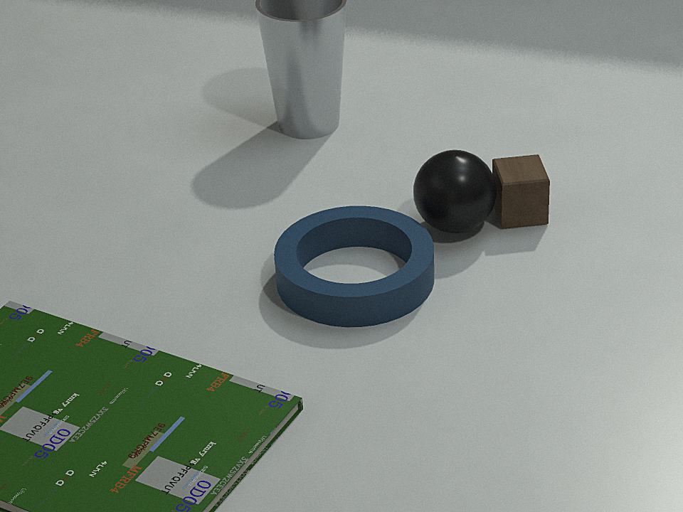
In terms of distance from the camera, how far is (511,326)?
3.315 ft

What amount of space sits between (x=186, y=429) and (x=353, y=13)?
1.834ft

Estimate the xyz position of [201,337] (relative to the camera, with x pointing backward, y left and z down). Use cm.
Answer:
(-101.5, 8.9, 5.2)

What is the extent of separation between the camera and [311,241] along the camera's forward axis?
1072 millimetres

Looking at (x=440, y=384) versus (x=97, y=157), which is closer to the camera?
(x=440, y=384)

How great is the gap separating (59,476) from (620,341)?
35.2 centimetres

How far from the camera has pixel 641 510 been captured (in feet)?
2.858

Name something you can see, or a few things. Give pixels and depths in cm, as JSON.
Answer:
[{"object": "ball", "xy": [454, 191], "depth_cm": 106.2}, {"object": "block", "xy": [521, 191], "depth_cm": 108.4}]

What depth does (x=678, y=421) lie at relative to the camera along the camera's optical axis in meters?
0.930

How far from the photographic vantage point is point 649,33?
4.359 ft

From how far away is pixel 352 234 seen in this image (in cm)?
108.5

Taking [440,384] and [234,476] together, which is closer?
[234,476]

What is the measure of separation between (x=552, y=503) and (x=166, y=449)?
22.0cm

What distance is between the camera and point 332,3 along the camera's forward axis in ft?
3.914

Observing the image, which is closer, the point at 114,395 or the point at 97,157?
the point at 114,395

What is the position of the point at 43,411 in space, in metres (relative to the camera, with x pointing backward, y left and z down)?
(-0.947, 0.177, 0.092)

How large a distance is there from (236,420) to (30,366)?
5.59 inches

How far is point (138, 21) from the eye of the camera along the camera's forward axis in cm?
138.8
